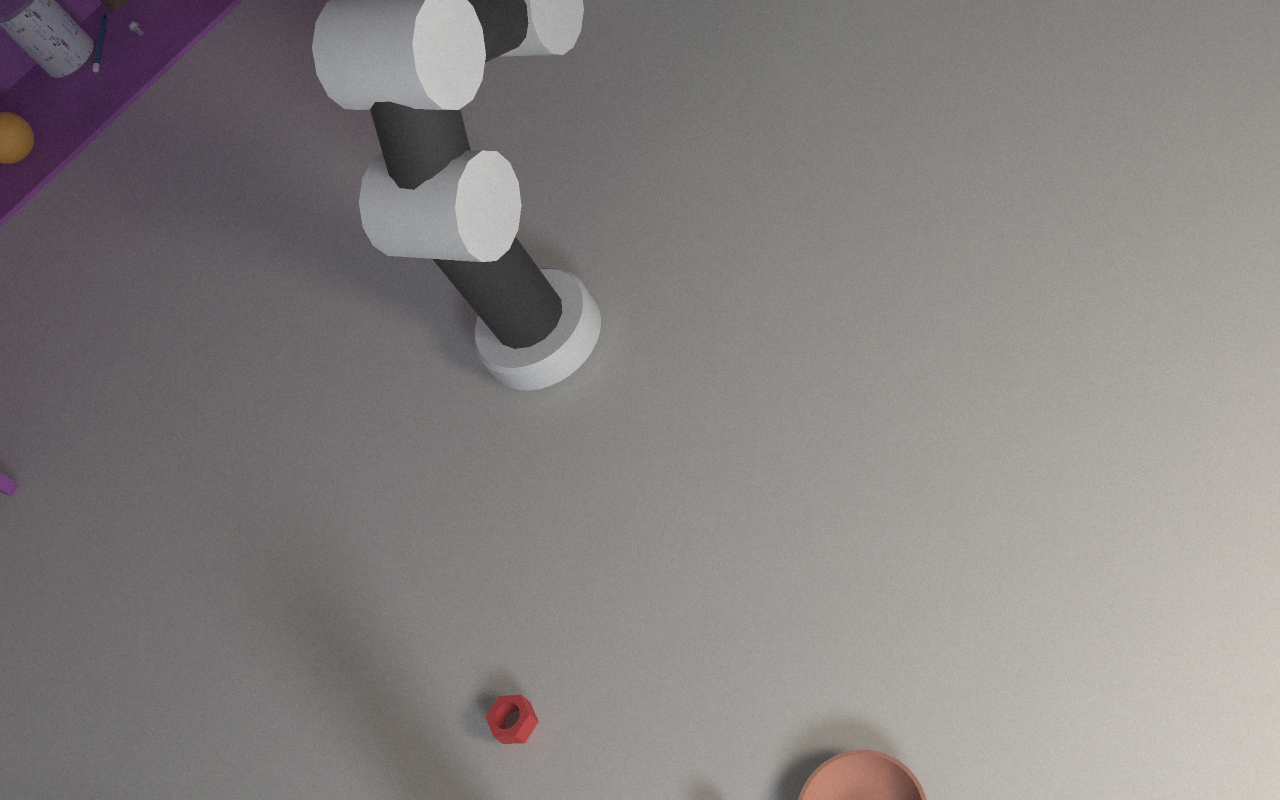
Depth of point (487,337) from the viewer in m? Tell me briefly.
About 1.19 m from the camera.

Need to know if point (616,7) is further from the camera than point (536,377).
Yes

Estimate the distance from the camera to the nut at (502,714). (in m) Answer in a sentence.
I'd estimate 1.02 m.

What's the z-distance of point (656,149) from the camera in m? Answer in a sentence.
The depth is 1.29 m.

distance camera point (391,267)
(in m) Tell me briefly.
Roughly 1.35 m.

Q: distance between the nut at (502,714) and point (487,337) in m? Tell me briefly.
Straight line: 0.35 m.

